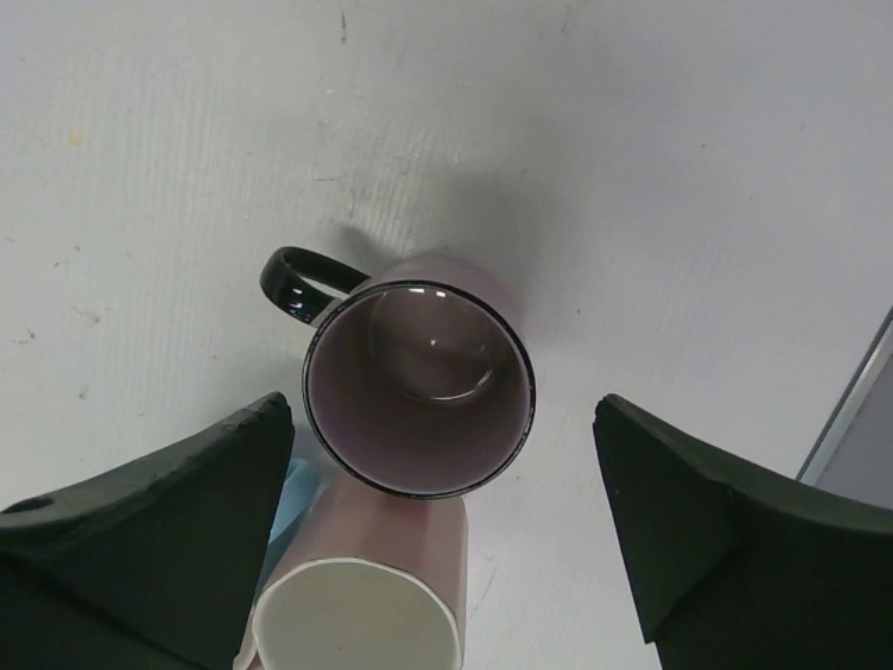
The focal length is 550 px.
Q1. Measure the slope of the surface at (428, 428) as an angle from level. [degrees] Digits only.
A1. 89

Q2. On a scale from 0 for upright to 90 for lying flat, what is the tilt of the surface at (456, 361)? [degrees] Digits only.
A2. 89

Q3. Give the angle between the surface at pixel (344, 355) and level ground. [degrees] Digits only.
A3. 89

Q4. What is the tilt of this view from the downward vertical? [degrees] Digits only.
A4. 17

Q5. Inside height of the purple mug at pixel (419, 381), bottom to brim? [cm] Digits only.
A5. 8.2

